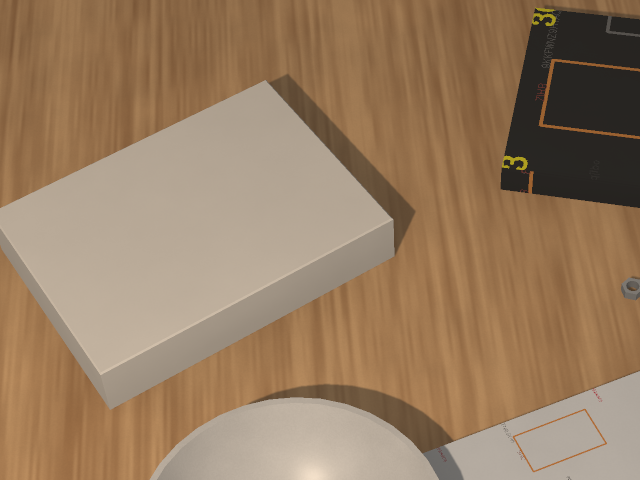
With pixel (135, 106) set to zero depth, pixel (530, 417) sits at -162 mm.
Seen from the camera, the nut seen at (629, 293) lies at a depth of 780 mm.
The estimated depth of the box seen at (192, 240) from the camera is 783 mm.
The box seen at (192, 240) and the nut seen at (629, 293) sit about 219 mm from each other.
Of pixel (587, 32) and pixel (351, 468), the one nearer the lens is pixel (351, 468).
